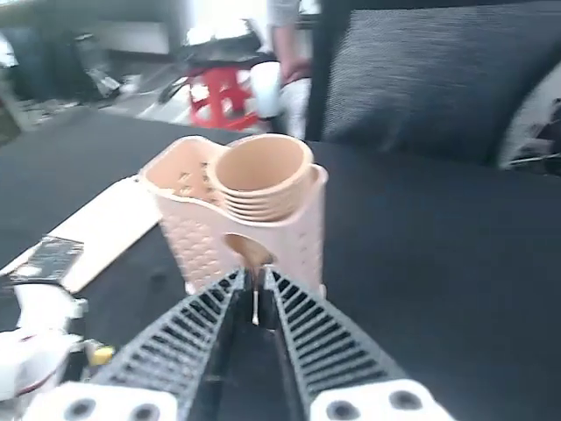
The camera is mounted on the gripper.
Q: Tell me which of the surface at 210,75 and the surface at 123,159 sits nearer to the lens.
A: surface at 123,159
Q: depth check: the surface at 232,83 vs the surface at 153,76, which is farther
A: surface at 153,76
Q: Using depth, how far is the surface at 334,227 from the surface at 232,83? Measure in feet.
A: 5.0
Q: The surface at 234,89 — depth? Measure in feet.
A: 6.1
Q: Say the depth of the surface at 408,180. Measure in feet.
A: 1.7
Q: Is the surface at 334,227 more than 1.1 feet from where the picture was taken? (Y/N)
A: Y.
